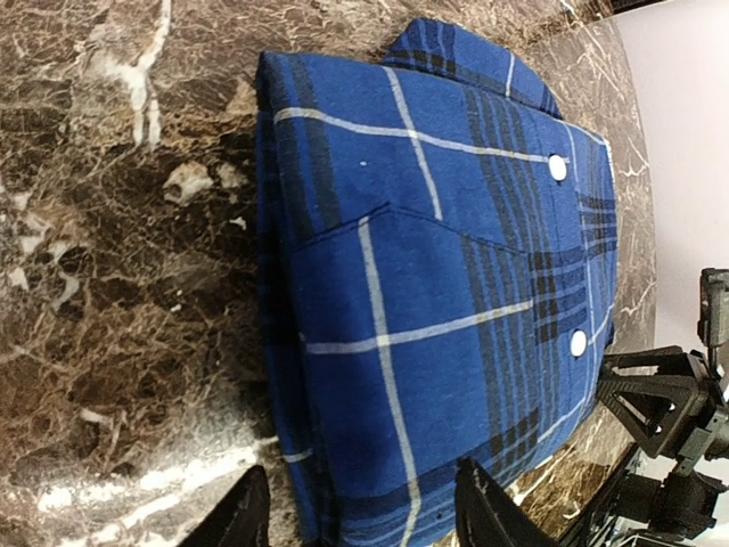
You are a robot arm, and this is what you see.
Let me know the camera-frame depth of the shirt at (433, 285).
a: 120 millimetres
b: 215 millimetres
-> a
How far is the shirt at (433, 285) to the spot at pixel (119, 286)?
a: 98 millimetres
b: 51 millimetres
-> a
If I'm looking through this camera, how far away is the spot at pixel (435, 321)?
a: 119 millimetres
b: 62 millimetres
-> a
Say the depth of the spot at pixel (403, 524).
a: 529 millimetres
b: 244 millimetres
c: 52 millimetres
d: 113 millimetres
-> d
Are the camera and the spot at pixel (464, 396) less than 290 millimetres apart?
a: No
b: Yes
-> b
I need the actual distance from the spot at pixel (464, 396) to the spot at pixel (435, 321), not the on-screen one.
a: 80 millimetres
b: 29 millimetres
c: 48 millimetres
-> b
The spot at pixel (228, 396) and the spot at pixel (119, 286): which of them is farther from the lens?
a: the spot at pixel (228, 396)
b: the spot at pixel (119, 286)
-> a
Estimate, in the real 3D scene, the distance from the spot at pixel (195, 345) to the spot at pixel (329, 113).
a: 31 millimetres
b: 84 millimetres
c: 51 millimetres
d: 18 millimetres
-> b
